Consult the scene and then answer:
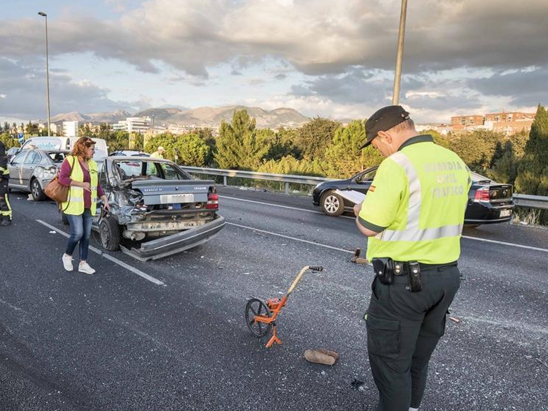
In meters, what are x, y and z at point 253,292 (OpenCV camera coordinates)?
(-0.29, 1.12, 5.59)

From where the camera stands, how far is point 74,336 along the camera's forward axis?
13.0 feet

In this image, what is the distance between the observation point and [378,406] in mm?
2837

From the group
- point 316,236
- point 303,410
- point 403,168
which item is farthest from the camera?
point 316,236

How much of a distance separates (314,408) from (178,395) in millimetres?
1012

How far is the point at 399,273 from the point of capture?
2.64 m

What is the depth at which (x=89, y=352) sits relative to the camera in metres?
3.67

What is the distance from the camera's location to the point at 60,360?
349cm

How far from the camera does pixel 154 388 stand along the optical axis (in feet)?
10.5

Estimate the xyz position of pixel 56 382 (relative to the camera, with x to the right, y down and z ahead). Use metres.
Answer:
(-1.70, 1.39, 3.13)

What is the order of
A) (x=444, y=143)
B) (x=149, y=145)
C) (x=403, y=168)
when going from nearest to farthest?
(x=403, y=168) → (x=149, y=145) → (x=444, y=143)

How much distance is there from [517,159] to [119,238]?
24402mm

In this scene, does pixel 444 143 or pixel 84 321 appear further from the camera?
pixel 444 143

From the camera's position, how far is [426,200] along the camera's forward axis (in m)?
2.58

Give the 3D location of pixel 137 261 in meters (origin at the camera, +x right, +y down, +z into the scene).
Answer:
(-2.22, 0.91, 6.79)

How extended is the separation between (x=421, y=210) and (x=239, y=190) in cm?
1697

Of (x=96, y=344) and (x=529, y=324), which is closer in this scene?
(x=96, y=344)

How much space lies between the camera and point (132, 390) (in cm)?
314

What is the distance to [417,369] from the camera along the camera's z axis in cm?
289

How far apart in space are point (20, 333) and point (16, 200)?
11.0 metres

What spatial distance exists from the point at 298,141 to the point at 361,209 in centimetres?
7043

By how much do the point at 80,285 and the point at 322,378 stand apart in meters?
3.50
